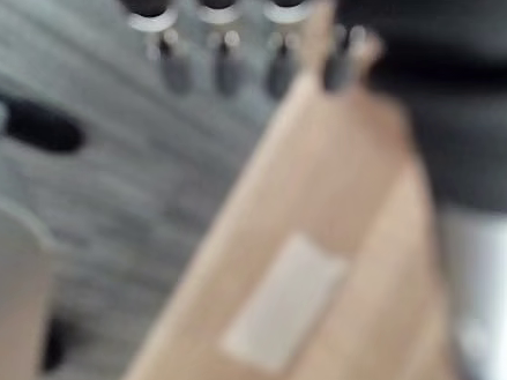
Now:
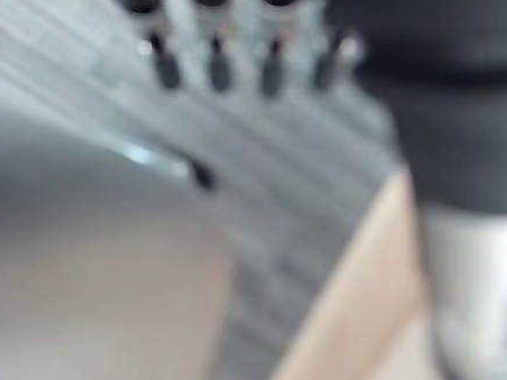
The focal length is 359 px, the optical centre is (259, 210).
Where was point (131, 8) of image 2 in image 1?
on the gripper
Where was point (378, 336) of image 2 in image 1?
[257, 267]
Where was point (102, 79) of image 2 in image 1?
out of view
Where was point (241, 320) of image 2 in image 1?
[131, 265]
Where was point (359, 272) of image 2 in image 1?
[240, 215]
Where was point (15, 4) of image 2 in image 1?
out of view
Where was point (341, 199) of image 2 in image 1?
[223, 146]
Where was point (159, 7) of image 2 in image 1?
on the gripper
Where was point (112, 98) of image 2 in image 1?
out of view
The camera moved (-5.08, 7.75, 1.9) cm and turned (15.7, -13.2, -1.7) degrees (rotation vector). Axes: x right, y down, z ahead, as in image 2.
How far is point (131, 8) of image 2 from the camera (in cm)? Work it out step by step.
Match in image 1: it moves with the camera, so can't triangulate
Estimated depth ≈ 11.1 cm
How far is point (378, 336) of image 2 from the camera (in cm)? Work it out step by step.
Match in image 1: (257, 267)
Lens distortion: small
With the camera's turn undone = (257, 267) rotated by (-15.7, 13.2, 1.7) degrees = (342, 380)
Parallax in y = 380 − 336 = 44 px
Pixels from centre = 380 − 210 = 170 px
Depth = (focal length × move down − pixels from centre × move ahead) / parallax = (359 × 7.75 − 170 × 1.9) / 44 = (2782.25 − 323) / 44 = 2459.25 / 44 = 55.9 cm
